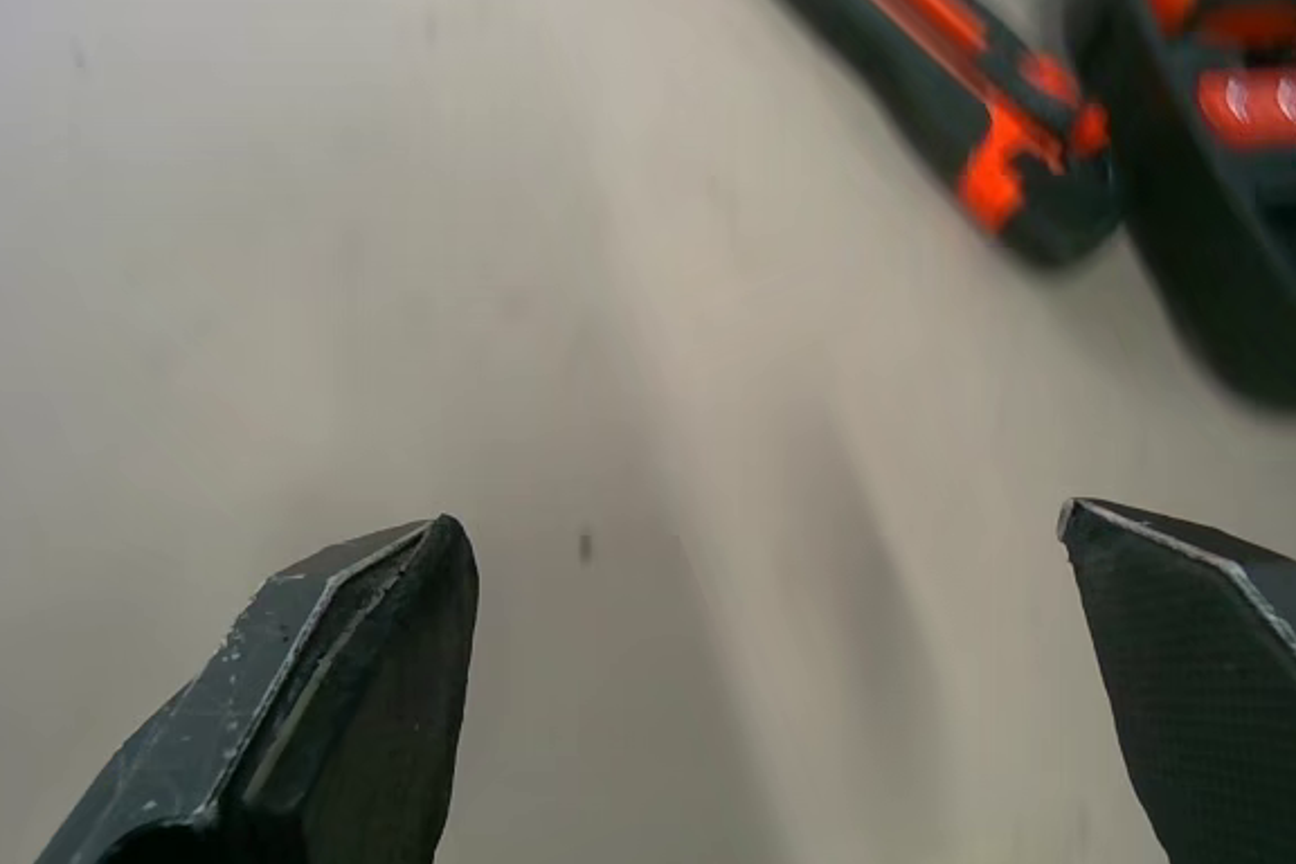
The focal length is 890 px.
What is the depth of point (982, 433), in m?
0.170
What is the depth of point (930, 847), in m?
0.144
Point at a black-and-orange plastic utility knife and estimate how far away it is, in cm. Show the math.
Pixel: (997, 115)
Opposite edges: (898, 125), (1006, 30)
Size in the image = √((1006 - 898)² + (125 - 30)²) = 144 px
Actual size ≈ 3.1 cm
Depth = focal length · actual size / size in the image = 890 · 3.1 / 144 = 19.2 cm
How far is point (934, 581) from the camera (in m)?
0.159
